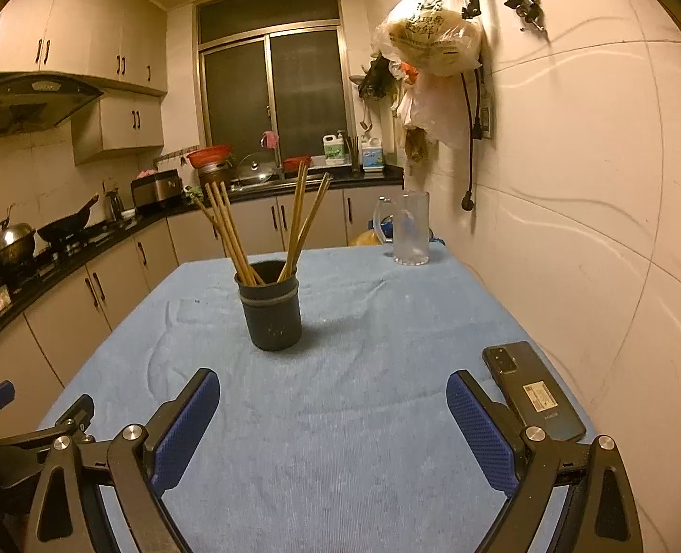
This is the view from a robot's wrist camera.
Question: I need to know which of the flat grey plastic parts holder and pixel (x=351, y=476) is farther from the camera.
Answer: There isn't a flat grey plastic parts holder in this view.

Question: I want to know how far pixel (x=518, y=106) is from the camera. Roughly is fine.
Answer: roughly 0.44 metres

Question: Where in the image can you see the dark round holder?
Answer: (x=273, y=310)

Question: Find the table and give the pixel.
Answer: (x=339, y=435)

